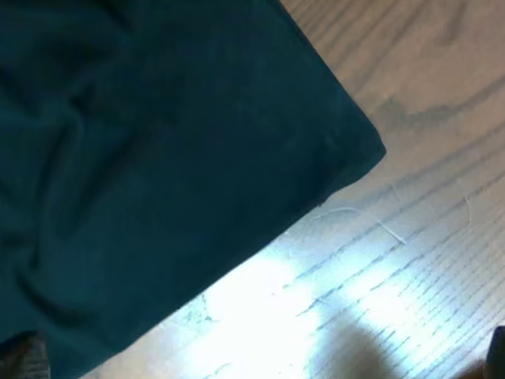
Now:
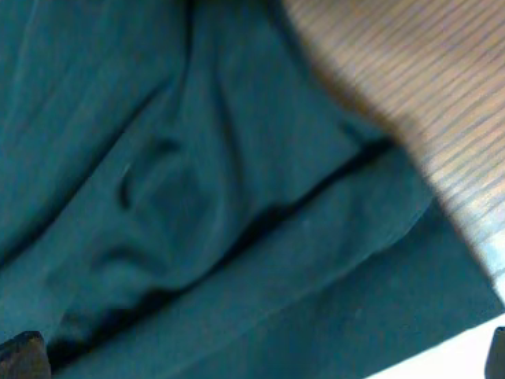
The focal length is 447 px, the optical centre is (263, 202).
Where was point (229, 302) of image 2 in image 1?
[125, 173]
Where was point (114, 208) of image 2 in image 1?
out of view
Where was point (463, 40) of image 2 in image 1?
out of view
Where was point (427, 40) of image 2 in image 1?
out of view
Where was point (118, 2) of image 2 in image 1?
out of view
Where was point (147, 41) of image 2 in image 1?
out of view
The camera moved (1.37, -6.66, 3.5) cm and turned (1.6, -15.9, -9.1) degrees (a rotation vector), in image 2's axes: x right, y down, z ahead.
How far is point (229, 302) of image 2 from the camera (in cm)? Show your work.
Same point in image 1: (125, 173)
Lens distortion: small
Without the rotation = (125, 173) rotated by (-1.6, 15.9, 9.1) degrees = (258, 176)
Parallax in y = 176 − 302 = -126 px
Pixels from centre = 176 − 202 = -26 px
Depth = (focal length × move down − pixels from centre × move ahead) / parallax = (447 × (-6.66) − (-26) × 3.5) / (-126) = (-2977.02 − (-91)) / (-126) = -2886.02 / (-126) = 22.9 cm
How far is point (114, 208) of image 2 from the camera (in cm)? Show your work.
Same point in image 1: out of view, so can't triangulate
Estimated depth ≈ 23.1 cm
